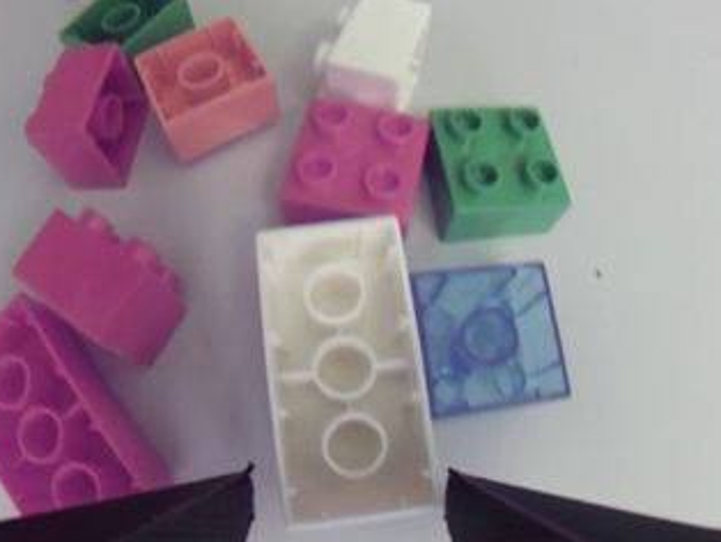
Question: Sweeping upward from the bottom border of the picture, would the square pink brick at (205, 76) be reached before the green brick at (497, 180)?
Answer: no

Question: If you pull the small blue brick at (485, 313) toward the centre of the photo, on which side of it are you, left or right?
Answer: left

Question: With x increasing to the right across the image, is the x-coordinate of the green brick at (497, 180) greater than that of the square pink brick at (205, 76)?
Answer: yes

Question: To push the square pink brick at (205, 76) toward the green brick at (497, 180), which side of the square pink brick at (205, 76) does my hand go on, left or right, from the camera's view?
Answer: left

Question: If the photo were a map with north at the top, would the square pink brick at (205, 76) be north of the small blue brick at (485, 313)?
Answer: yes

